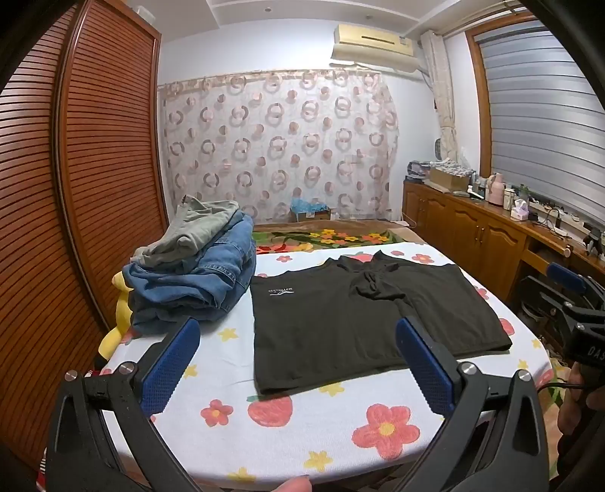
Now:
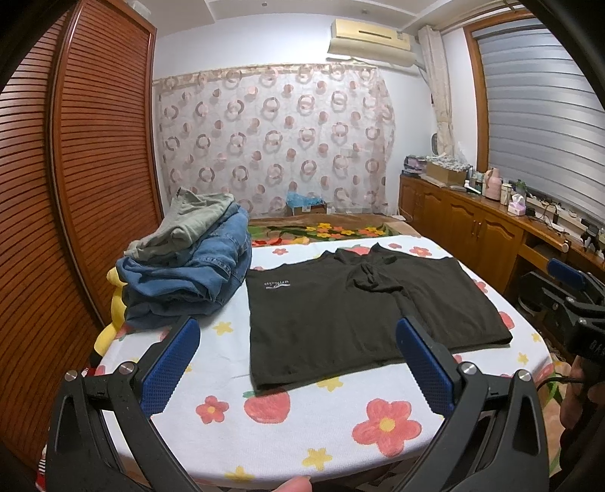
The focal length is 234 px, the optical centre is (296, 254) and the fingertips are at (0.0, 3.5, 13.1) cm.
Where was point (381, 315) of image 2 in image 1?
[383, 323]
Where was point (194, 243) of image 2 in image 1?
[200, 251]
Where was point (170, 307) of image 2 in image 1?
[176, 313]
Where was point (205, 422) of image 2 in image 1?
[209, 425]
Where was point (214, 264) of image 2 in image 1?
[220, 271]
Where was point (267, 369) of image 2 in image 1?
[271, 374]
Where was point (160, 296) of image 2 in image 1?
[167, 303]
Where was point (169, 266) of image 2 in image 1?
[175, 273]
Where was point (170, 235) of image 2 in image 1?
[176, 243]
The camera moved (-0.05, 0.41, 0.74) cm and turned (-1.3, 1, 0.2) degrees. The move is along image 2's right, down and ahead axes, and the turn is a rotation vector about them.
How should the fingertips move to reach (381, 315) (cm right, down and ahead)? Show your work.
In image 1: (383, 323)
Lens distortion: small
Without the rotation = (383, 323) rotated by (1.3, -1, -0.2) degrees = (378, 317)
Parallax in x = 378 - 381 = -3 px, too small to triangulate
Depth by eye ≈ 30.2 cm
Right of the camera ≈ 11.8 cm
Down from the camera ≈ 8.6 cm
From the fingertips = (right, down, depth) - fingertips = (11.8, 8.6, 30.2) - (0.0, 3.5, 13.1) = (11.8, 5.1, 17.1) cm
Between the fingers? no
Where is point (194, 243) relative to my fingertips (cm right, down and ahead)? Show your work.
In image 1: (200, 251)
Lens distortion: small
Without the rotation = (200, 251) rotated by (1.3, -1, -0.2) degrees = (195, 246)
Parallax in y = 246 - 243 = 3 px, too small to triangulate
Depth by eye ≈ 32.9 cm
Right of the camera ≈ -15.3 cm
Down from the camera ≈ -1.6 cm
From the fingertips = (right, down, depth) - fingertips = (-15.3, -1.6, 32.9) - (0.0, 3.5, 13.1) = (-15.3, -5.1, 19.8) cm
Between the fingers? no
